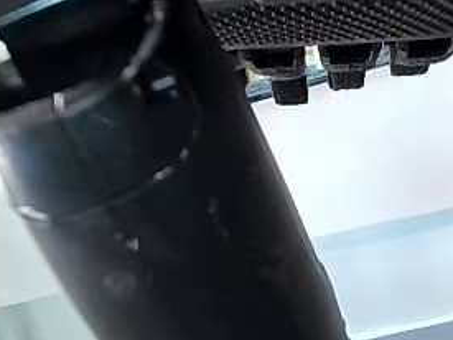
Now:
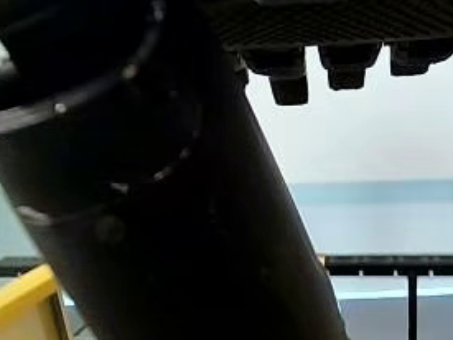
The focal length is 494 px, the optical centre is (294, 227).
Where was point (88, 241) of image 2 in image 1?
on the gripper
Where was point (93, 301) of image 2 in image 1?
on the gripper
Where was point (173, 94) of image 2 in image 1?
on the gripper
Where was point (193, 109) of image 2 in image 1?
on the gripper
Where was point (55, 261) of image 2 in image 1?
on the gripper
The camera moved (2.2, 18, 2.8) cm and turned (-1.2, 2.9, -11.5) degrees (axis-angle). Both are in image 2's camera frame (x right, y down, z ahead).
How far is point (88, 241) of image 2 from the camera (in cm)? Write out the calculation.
Same point in image 1: it moves with the camera, so can't triangulate
Depth by eye: about 6.7 cm
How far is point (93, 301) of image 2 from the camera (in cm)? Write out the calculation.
Same point in image 1: it moves with the camera, so can't triangulate
Depth by eye: about 7.3 cm
